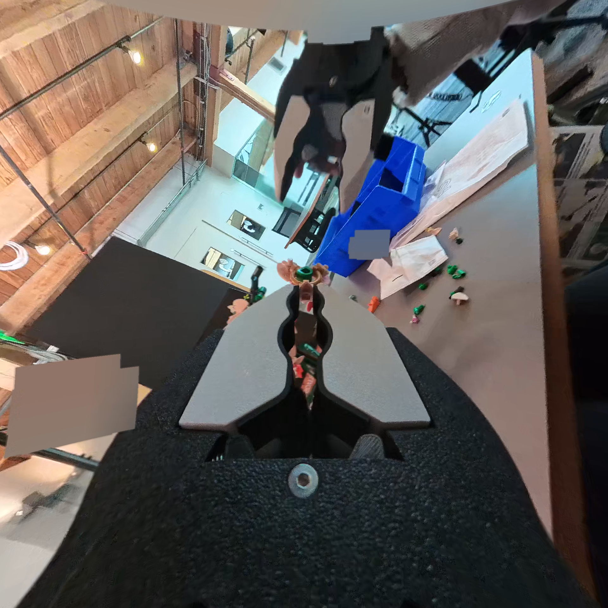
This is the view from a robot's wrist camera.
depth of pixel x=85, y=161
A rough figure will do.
approx. 2.9 meters
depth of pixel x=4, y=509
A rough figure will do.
approx. 3.5 meters
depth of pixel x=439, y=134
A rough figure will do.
approx. 2.4 meters
